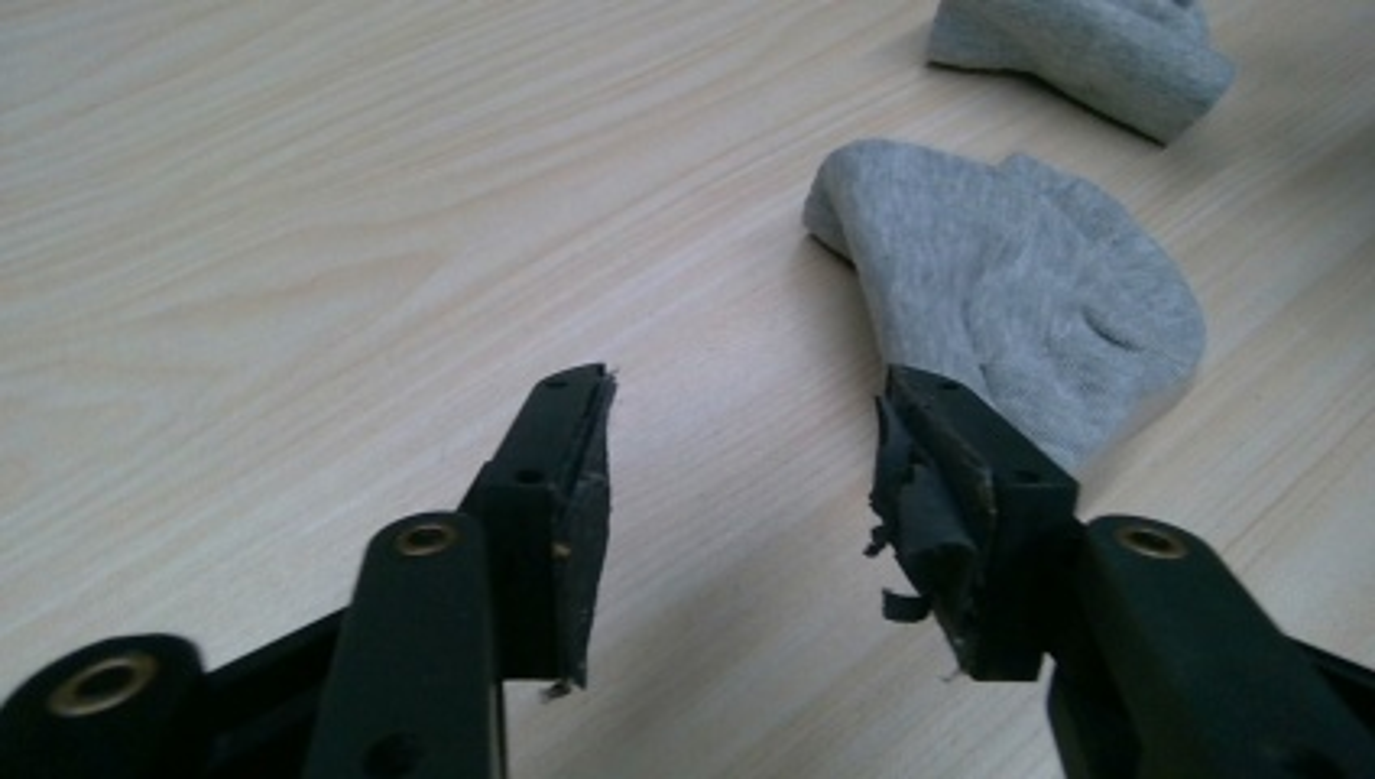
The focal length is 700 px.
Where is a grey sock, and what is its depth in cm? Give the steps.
Location: (1029, 300)
Opposite edges: (822, 171), (1180, 388)
Size in pixels = √((1180 - 822)² + (388 - 171)²) = 419 px
Real size ≈ 9.1 cm
Depth = focal length × real size / size in pixels = 700 × 9.1 / 419 = 15.2 cm
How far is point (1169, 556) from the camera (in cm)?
6.3
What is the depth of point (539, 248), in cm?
17.8
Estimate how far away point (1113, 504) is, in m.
0.146
